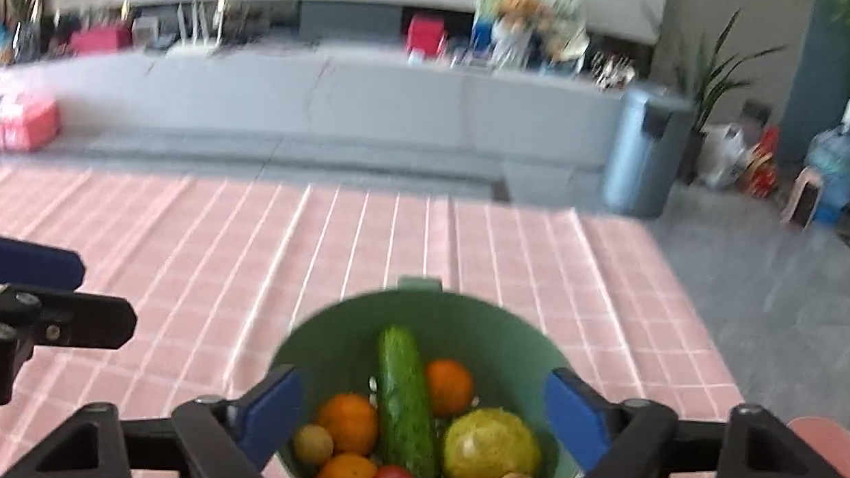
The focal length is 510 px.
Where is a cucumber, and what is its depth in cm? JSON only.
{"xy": [408, 442], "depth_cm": 29.3}
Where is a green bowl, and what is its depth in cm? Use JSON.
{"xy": [510, 358], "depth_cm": 35.2}
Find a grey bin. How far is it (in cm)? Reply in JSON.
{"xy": [655, 121], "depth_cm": 135.5}
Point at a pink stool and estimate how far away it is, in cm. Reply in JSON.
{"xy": [826, 436], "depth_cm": 54.8}
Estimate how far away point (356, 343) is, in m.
0.35
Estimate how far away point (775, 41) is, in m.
1.70
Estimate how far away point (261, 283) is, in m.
0.47
